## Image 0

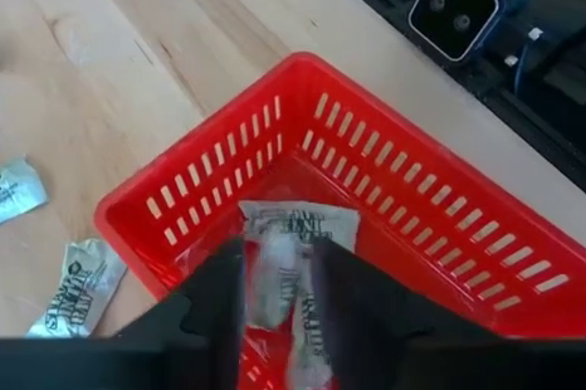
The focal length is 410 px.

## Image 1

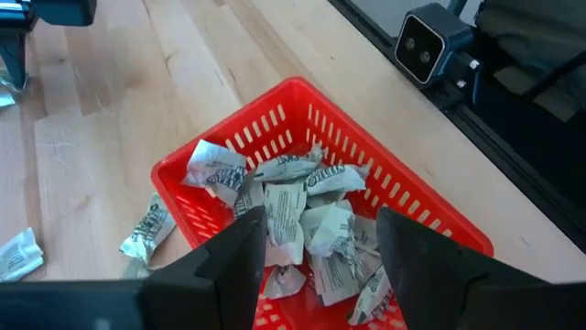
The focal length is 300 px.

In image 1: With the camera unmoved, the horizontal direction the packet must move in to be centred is right.
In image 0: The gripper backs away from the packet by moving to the right.
